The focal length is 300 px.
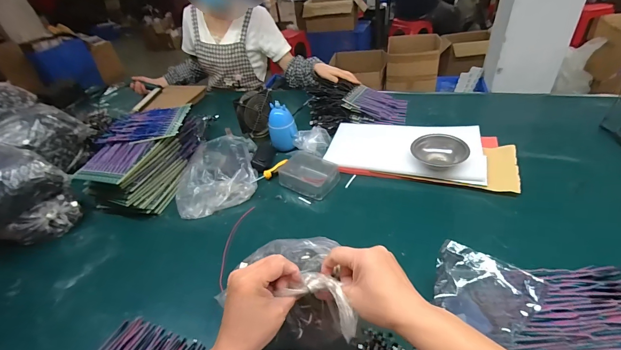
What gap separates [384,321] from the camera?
0.303 metres

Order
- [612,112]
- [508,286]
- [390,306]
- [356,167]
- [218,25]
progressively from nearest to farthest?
[390,306], [508,286], [356,167], [612,112], [218,25]

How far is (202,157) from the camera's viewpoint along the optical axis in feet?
2.846

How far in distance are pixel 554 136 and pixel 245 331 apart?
3.007 feet

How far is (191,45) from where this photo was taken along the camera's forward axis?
1382mm

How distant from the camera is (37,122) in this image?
908 millimetres

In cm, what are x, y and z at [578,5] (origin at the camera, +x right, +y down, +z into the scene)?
(156.9, -99.3, 174.7)

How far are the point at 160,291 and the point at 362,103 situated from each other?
0.767 meters

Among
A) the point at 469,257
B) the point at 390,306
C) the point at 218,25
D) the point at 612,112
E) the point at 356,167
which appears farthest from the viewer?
the point at 218,25

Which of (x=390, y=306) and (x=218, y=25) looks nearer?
(x=390, y=306)

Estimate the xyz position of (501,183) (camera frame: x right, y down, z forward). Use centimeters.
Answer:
(42.9, 2.0, 67.0)

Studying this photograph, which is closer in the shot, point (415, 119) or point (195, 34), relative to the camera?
point (415, 119)

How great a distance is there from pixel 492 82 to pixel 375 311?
7.909 ft

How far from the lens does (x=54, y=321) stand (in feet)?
1.952

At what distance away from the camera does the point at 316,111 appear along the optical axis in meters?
1.038

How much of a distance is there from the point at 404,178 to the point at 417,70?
1681mm

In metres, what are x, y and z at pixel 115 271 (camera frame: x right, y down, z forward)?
(-0.440, 0.217, 0.674)

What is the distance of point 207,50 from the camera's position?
1.289 meters

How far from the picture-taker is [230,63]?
1304 mm

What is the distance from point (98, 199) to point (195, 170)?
0.879 feet

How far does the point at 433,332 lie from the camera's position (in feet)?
0.921

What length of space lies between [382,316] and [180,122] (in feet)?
2.434

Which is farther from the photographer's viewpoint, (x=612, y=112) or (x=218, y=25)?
(x=218, y=25)
